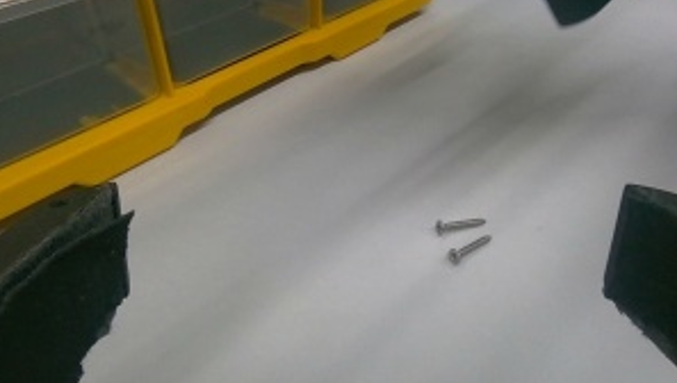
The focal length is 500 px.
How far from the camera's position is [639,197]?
7.2 cm

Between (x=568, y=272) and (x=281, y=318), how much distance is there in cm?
12.2

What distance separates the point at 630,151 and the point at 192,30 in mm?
251

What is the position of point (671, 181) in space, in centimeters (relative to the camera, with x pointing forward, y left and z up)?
(25.7, -17.0, 0.5)

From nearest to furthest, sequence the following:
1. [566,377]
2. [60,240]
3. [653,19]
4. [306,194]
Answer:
[60,240] → [566,377] → [306,194] → [653,19]

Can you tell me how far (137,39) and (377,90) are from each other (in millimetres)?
151

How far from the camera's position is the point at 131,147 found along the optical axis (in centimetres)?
25.7

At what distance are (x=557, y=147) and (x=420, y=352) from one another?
0.15 metres

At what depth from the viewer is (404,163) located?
0.879ft

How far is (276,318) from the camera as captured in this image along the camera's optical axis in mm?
196

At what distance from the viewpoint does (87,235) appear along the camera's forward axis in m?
0.08

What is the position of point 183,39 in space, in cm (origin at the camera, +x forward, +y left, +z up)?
(26.7, 8.6, 8.4)

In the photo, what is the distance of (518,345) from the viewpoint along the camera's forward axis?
18.8 cm

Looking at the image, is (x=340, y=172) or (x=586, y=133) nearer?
(x=340, y=172)

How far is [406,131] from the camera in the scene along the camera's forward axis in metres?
0.29

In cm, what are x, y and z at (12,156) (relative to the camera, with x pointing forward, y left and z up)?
(22.7, 15.4, 1.7)

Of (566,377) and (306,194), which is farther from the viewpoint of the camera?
(306,194)

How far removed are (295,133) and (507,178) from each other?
0.12m

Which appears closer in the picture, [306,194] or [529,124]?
[306,194]

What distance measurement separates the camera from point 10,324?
2.50 inches

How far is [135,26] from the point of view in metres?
0.24

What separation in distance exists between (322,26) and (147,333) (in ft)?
0.78

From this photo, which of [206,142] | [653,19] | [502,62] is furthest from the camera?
[653,19]
